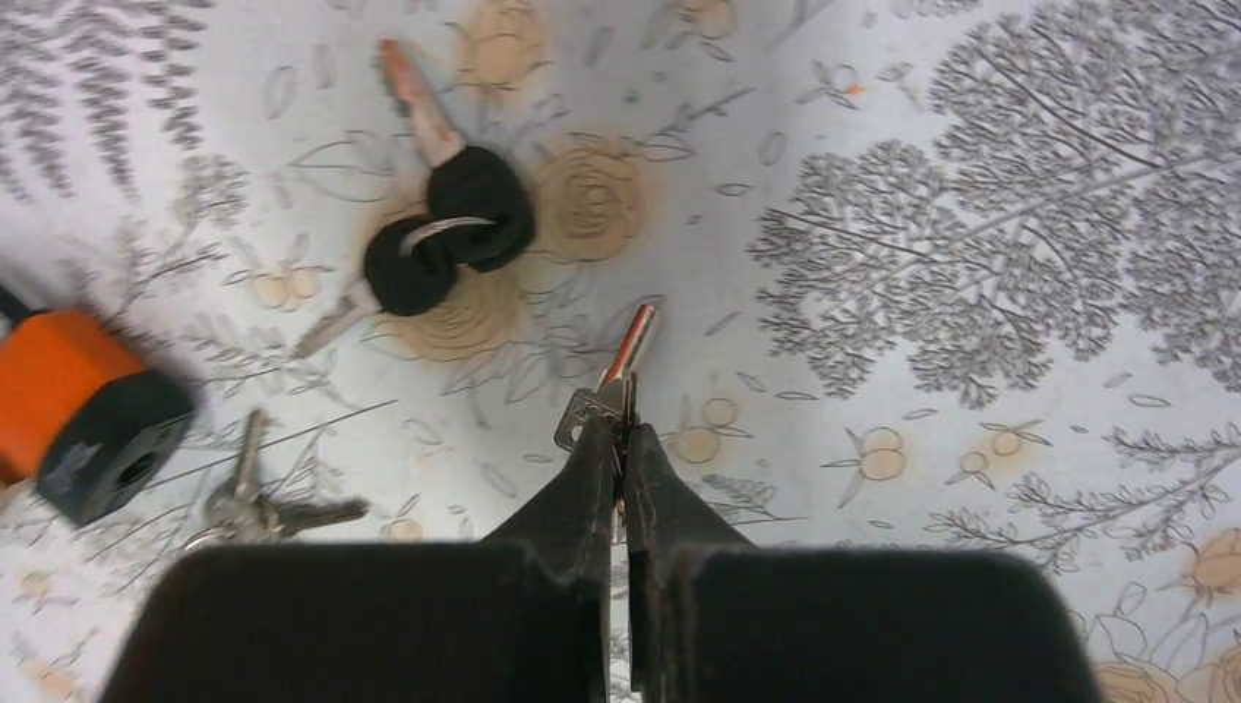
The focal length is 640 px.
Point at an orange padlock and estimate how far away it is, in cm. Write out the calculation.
Position in the image: (97, 413)
Edge pixels: (28, 477), (107, 333)
Size in pixels = sqrt((107 - 28)^2 + (477 - 333)^2) = 164 px
True size ≈ 4.3 cm
Distance from the camera = focal length * true size / size in pixels = 640 * 4.3 / 164 = 16.8 cm
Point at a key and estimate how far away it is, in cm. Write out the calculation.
Position in the image: (476, 189)
Edge pixels: (397, 42), (507, 262)
Size in pixels = sqrt((507 - 397)^2 + (262 - 42)^2) = 246 px
True size ≈ 5.5 cm
Distance from the camera = focal length * true size / size in pixels = 640 * 5.5 / 246 = 14.3 cm
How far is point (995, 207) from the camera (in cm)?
14.1
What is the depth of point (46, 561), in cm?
20.1
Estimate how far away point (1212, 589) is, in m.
0.163
